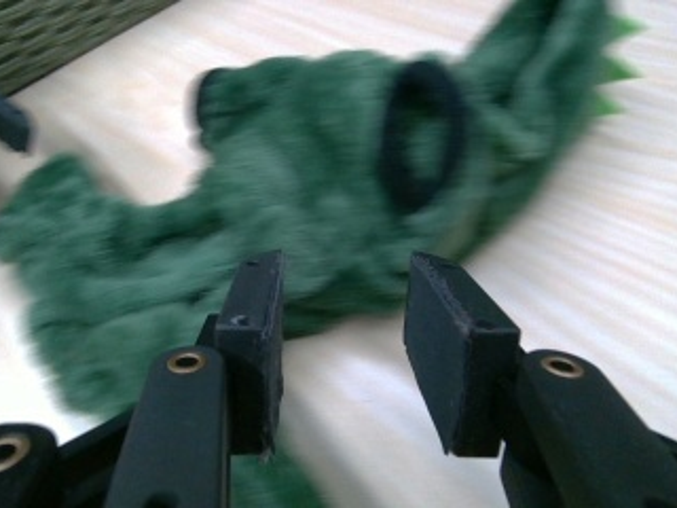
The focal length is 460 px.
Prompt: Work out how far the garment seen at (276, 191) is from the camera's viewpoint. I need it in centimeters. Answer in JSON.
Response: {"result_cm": 18.5}

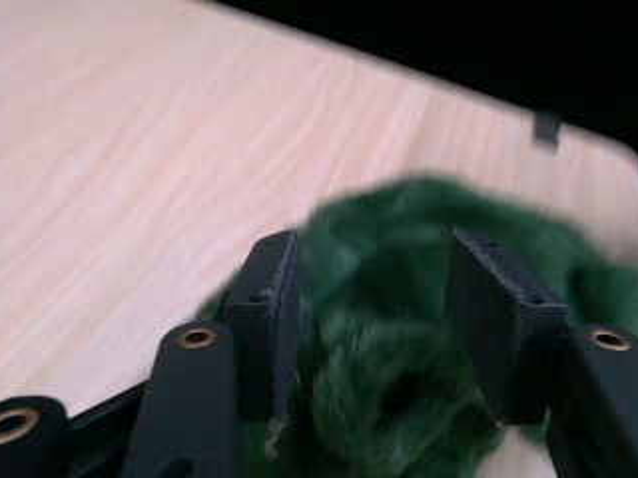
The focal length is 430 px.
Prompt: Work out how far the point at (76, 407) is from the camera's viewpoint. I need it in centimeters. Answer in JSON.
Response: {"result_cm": 17.5}

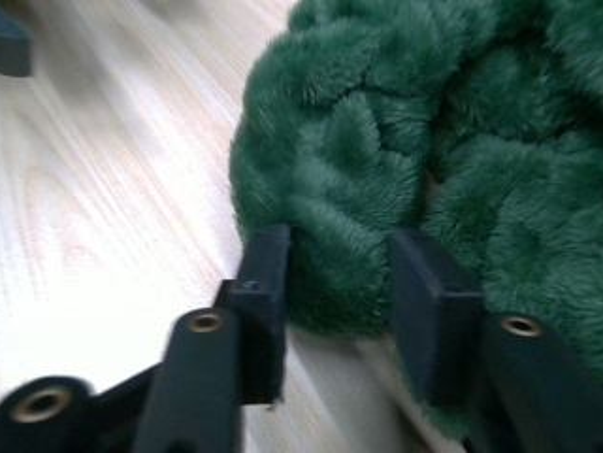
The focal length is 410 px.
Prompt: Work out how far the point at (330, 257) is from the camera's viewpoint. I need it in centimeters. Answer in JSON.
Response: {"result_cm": 9.7}

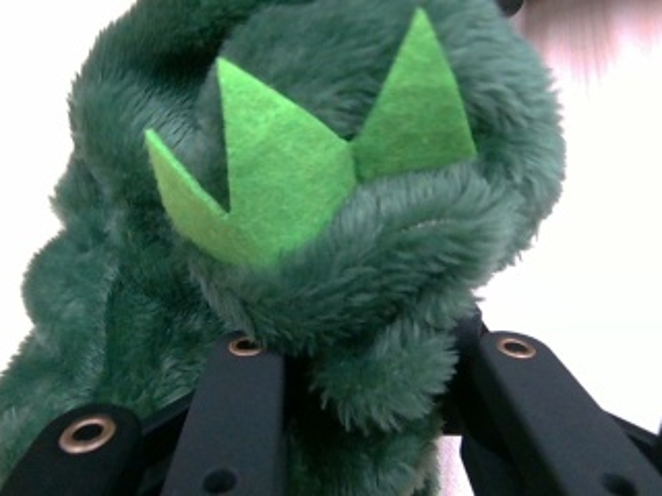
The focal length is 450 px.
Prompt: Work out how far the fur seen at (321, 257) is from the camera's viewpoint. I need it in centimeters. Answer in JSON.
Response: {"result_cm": 7.3}

